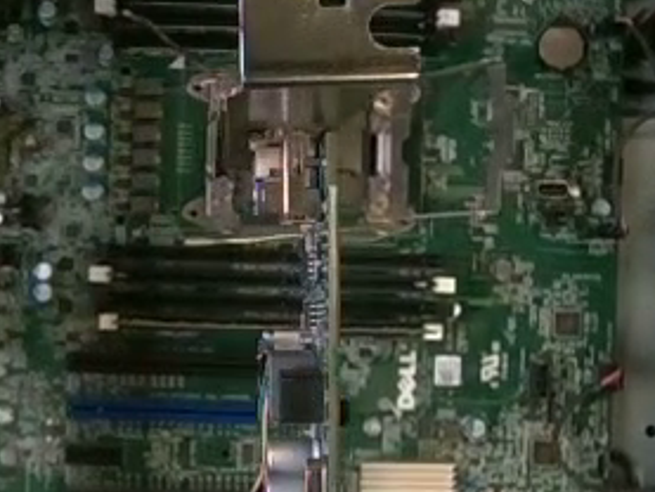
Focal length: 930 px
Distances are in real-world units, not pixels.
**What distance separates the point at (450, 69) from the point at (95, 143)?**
around 154 mm

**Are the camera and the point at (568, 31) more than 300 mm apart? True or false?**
true

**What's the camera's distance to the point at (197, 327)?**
around 405 mm

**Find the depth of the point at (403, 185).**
around 409 mm

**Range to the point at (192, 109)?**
around 412 mm

